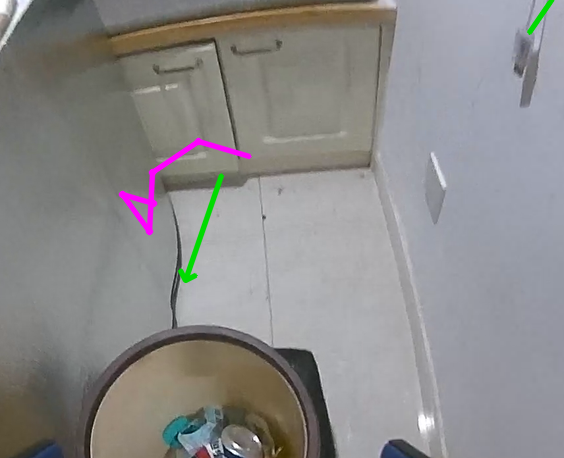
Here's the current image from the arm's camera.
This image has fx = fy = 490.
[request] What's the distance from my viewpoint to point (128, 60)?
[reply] 95.9 cm.
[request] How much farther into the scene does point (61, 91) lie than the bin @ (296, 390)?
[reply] 16.6 cm.
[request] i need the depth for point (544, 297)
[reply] 48.7 cm.
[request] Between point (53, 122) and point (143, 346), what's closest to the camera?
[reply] Point (143, 346).
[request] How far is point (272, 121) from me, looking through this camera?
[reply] 117.2 cm.
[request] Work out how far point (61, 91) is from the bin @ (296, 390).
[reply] 51.8 cm.
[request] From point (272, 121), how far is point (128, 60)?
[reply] 37.4 cm.
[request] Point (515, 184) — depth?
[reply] 54.3 cm.
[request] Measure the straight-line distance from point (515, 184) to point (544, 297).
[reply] 13.8 cm.
